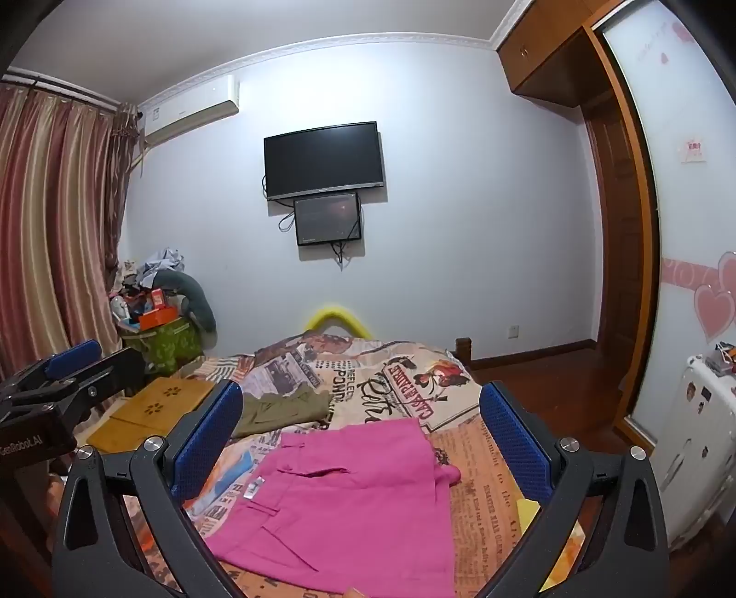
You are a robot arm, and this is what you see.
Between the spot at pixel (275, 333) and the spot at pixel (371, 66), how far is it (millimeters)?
About 2019 mm.
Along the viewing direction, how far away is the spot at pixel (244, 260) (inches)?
Maybe 70.1 in.
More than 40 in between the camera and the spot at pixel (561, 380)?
yes
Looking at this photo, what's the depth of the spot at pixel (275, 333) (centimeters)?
187.4 cm or so.
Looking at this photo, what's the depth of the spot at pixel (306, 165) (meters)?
I'd say 1.575 m.
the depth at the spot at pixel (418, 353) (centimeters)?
Maybe 88.8 cm.
